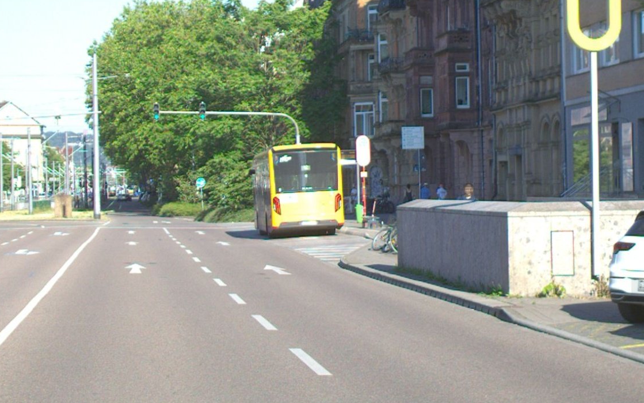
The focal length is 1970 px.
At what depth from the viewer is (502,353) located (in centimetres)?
1933

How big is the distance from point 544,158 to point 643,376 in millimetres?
62430

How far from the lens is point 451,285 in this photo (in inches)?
1239

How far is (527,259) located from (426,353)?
855cm

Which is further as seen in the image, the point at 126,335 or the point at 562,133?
the point at 562,133

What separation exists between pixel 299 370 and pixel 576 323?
673 centimetres

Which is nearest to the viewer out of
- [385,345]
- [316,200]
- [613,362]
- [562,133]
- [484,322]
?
[613,362]

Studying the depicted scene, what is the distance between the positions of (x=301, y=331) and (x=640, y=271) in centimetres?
398

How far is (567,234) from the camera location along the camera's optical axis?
27599mm

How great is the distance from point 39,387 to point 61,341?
16.0ft

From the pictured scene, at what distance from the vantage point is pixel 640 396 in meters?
15.2

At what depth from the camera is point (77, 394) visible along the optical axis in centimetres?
1496

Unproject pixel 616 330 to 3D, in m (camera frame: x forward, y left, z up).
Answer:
(22.31, -3.32, -1.44)

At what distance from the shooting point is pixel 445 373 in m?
17.1

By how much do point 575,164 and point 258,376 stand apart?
60.5 metres

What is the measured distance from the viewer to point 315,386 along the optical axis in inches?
622

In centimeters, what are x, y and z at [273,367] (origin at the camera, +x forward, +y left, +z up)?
(1762, 44, -147)

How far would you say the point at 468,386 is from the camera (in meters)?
15.9

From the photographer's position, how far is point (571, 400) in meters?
14.8

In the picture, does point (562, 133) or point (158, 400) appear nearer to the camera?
point (158, 400)

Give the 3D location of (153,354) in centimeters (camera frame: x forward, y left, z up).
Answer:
(1888, 162, -145)

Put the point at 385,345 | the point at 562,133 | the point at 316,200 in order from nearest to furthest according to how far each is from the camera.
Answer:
the point at 385,345 → the point at 316,200 → the point at 562,133

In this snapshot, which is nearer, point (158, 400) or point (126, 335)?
point (158, 400)
